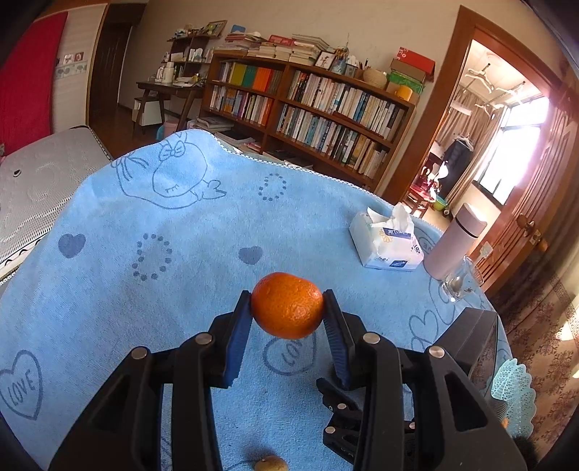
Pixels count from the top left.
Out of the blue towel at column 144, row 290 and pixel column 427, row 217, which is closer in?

The blue towel at column 144, row 290 is closest.

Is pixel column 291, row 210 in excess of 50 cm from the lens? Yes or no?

No

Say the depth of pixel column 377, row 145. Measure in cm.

Estimated at 109.2 cm.

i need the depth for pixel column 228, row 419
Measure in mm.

141 mm from the camera.

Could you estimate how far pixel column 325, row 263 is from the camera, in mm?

The camera is 314 mm from pixel column 325, row 263.

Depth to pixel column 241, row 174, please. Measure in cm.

Roughly 40.0 cm.

